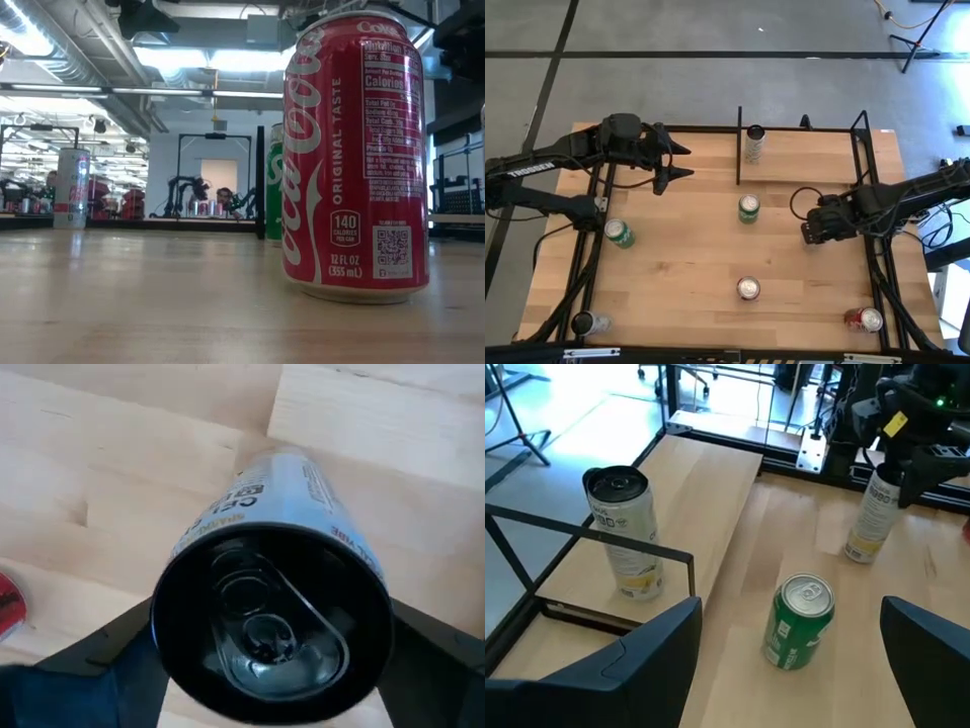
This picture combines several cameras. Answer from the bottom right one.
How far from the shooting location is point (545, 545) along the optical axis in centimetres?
165.0

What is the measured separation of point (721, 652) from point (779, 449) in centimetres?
46.9

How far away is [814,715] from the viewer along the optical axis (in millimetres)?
383

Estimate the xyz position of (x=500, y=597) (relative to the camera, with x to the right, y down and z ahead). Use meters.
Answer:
(-0.893, 0.202, 1.431)

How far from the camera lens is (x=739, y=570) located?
0.525 m

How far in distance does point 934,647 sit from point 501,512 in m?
0.358

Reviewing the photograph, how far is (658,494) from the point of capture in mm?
564

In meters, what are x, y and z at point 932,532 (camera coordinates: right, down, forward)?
(0.379, -0.025, 0.608)

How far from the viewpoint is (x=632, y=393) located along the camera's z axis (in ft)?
9.491

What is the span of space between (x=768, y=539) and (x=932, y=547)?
293 millimetres

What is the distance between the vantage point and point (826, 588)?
354 mm

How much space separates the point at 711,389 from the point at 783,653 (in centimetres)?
307.9

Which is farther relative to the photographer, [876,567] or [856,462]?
[856,462]

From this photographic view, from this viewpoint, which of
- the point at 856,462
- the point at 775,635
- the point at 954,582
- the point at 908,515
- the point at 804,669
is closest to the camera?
the point at 775,635

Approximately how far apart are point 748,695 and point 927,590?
12.88 inches

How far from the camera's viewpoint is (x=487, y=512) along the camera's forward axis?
1.069 ft

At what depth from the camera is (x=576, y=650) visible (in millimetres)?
427

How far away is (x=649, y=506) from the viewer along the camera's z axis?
1.100 ft

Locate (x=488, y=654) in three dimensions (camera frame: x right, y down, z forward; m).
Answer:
(-0.266, 0.122, 0.405)

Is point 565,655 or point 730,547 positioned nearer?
point 565,655

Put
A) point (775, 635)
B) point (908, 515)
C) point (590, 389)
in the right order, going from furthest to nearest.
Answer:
point (590, 389)
point (908, 515)
point (775, 635)

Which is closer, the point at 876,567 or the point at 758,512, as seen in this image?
the point at 876,567

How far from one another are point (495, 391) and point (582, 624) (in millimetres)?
2932
